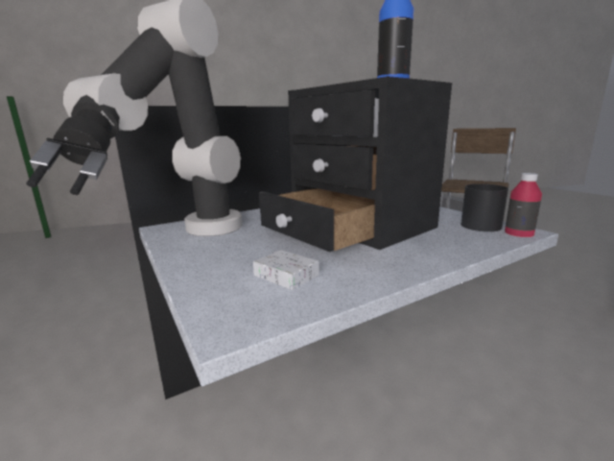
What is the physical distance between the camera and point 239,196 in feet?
3.744

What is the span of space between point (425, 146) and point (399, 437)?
867 mm

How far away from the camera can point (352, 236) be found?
26.41 inches

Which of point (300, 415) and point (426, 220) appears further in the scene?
point (300, 415)

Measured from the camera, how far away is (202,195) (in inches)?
31.52

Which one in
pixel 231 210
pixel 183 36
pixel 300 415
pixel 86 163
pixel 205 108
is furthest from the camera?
pixel 300 415

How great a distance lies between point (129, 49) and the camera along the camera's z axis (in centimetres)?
66.3

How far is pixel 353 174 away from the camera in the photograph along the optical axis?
687 millimetres

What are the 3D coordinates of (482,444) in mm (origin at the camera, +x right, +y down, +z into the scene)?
(519, 633, 998)

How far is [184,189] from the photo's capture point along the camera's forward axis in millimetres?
1044

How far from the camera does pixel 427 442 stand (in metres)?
1.008

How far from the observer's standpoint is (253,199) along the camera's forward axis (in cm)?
117.1

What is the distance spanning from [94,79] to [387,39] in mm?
577

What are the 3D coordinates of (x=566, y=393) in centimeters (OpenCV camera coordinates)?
(90.5, 56.7, 117.4)

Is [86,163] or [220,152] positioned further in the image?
[220,152]

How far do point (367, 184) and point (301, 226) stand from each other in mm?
156

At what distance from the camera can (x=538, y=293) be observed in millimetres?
1842

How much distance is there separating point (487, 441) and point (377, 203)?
2.827ft

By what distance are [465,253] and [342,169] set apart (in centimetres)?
29.8

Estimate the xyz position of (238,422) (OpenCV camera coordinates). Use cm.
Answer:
(-22.3, 62.2, 109.3)

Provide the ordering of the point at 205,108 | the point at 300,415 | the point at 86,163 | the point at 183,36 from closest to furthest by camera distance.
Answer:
the point at 86,163, the point at 183,36, the point at 205,108, the point at 300,415

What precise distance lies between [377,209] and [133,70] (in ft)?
1.820

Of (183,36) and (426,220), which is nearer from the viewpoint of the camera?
(183,36)
